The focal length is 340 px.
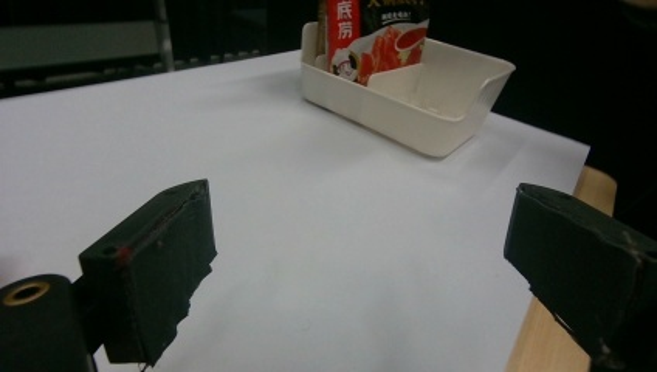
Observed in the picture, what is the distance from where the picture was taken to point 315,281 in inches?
8.65

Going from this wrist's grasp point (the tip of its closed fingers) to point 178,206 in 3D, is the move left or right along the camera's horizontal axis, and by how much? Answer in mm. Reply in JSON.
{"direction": "left", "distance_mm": 44}

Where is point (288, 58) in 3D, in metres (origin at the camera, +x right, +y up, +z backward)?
(-0.072, 0.233, -0.608)

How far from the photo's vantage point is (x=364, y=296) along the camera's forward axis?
8.48 inches

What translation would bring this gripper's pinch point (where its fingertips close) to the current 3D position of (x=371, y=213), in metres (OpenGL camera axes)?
(0.026, -0.015, -0.171)

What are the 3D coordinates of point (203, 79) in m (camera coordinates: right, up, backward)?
(-0.175, 0.149, -0.468)

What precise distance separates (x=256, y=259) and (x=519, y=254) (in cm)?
17.1

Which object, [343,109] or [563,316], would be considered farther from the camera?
[343,109]

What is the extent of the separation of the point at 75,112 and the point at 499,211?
0.439m

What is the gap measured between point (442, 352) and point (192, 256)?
16.7 cm

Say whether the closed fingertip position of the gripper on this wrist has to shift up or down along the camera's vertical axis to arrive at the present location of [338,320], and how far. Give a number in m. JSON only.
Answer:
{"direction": "down", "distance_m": 0.072}

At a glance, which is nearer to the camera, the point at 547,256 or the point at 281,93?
the point at 547,256

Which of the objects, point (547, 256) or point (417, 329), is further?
point (417, 329)

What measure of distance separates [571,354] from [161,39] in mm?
1910

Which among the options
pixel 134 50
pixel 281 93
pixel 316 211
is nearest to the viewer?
pixel 316 211

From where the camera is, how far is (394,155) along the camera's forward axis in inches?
14.54

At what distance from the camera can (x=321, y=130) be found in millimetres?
393

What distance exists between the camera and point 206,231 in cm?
8.9

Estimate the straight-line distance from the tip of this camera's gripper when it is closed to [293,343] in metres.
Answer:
0.109

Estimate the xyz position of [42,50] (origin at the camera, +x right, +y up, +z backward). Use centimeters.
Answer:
(-116.4, 55.4, -135.9)

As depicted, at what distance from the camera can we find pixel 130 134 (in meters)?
0.331

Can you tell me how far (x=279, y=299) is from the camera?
20.5 cm

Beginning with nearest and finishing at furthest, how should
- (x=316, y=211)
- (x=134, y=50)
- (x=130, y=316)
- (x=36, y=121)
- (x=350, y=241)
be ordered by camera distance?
(x=130, y=316)
(x=350, y=241)
(x=316, y=211)
(x=36, y=121)
(x=134, y=50)

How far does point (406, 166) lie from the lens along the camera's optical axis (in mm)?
353

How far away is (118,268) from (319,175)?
264 mm

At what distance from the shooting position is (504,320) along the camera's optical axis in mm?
215

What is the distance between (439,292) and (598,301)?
16.6 cm
